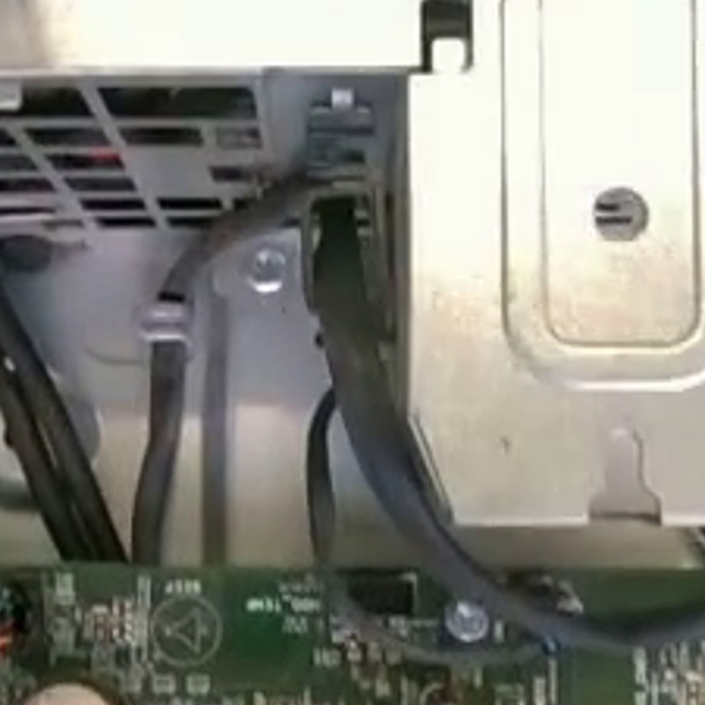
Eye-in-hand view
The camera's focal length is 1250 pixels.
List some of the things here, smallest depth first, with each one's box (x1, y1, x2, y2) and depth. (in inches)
black cable: [132, 175, 342, 564], 7.7 in
black cable: [304, 392, 548, 671], 8.7 in
silver metal bracket: [138, 301, 191, 348], 9.3 in

